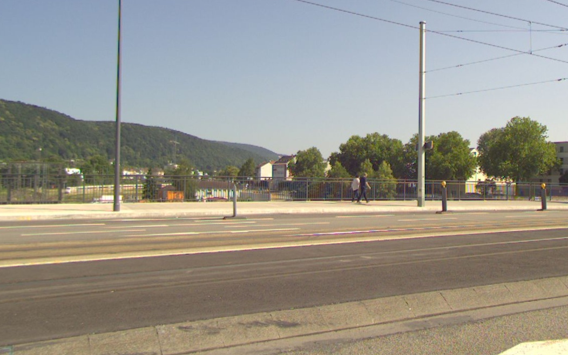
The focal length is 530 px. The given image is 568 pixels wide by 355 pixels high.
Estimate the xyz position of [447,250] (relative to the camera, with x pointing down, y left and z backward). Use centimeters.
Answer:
(115, -269, -857)

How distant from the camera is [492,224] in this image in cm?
1317

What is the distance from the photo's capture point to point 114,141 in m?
21.9

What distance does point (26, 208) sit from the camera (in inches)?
806

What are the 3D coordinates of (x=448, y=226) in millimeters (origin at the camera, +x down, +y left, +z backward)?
(1152, -4012, -12685)

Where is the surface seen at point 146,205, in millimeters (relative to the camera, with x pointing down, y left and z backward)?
(1112, 5704, -22687)

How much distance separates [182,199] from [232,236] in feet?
53.3

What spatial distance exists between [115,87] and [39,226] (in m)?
8.03

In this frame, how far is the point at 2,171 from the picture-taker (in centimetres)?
2417

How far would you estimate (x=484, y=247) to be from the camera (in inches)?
355

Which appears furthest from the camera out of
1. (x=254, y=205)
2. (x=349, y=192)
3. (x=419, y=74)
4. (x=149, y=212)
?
(x=349, y=192)

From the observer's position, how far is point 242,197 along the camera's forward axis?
28648 mm

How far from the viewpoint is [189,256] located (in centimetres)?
795

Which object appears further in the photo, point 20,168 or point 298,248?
point 20,168

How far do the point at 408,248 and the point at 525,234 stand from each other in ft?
12.6

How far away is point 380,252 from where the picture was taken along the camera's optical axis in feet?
27.0

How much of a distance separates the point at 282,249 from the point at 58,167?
1939 centimetres

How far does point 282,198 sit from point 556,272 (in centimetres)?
2184

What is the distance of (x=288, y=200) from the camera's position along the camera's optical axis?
27292 millimetres

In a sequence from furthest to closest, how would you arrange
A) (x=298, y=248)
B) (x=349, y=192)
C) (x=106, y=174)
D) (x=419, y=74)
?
(x=349, y=192)
(x=419, y=74)
(x=106, y=174)
(x=298, y=248)

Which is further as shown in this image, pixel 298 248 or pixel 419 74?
pixel 419 74

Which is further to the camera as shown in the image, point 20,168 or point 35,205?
point 20,168

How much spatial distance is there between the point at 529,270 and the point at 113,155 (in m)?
18.1
